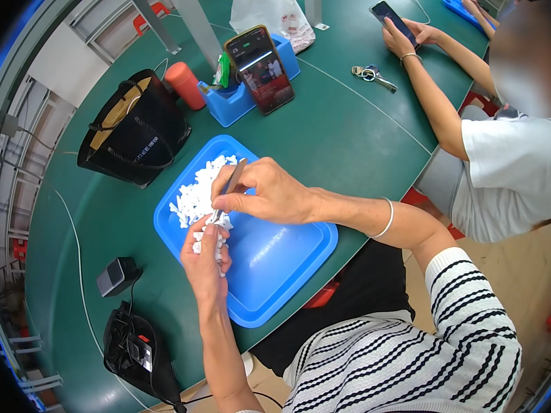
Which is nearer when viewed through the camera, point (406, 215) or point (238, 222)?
point (406, 215)

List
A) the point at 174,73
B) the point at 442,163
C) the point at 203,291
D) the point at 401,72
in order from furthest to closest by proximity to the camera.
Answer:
the point at 442,163
the point at 401,72
the point at 174,73
the point at 203,291

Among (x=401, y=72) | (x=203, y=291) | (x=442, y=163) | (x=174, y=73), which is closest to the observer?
(x=203, y=291)

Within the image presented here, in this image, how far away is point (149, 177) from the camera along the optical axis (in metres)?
0.399

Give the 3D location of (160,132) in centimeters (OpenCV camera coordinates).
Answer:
(-21.6, -13.6, 33.6)

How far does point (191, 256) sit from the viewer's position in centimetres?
27.4

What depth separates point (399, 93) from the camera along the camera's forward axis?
34.6 centimetres

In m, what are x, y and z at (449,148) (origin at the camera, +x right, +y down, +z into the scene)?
(0.318, -0.106, 0.279)

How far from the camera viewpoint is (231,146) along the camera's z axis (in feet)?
1.194

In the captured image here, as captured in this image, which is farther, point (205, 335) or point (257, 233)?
point (257, 233)

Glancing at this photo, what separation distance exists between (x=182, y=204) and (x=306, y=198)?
248mm

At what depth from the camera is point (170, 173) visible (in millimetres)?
416

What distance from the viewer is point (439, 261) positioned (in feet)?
0.724

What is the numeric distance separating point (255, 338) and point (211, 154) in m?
0.340

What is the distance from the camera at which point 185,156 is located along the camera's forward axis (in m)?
0.411

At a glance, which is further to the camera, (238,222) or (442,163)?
(442,163)

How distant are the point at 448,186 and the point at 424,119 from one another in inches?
9.86

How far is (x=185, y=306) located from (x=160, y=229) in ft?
0.526

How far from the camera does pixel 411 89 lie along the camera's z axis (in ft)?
1.110

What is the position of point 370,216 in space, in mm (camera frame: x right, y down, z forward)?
(123, 13, 256)

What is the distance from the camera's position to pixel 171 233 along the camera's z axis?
35.8 cm

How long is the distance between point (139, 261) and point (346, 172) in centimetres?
46.6

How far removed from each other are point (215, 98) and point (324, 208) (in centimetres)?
26.1
